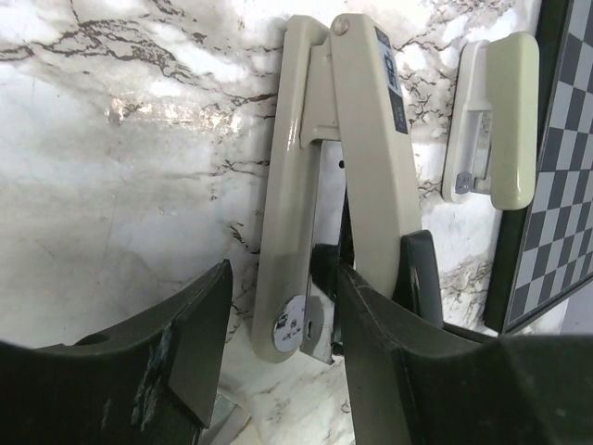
Estimate, in the real 3D scene, the distance from the spot at pixel [220, 196] to the spot at pixel [84, 191]. Give it in millimetres. Tell me briefly. About 49 millimeters apart.
Estimate, in the real 3D scene, the distance from the spot at pixel [250, 176] to the spot at pixel [18, 311]. Give it in millimetres. Tell me briefly. About 94 millimeters apart.
Estimate, in the real 3D scene, the distance from the spot at pixel [551, 317] to the spot at pixel [386, 324]. Give it in millimetres. Tell me briefly. About 543 millimeters apart.
Which object, the spot at pixel [551, 317] or the spot at pixel [250, 176], has more distance to the camera? Answer in a sentence. It would be the spot at pixel [551, 317].
Find the depth of the spot at pixel [220, 196]. Give it in millimetres. Tell me briefly. 150 millimeters, roughly.
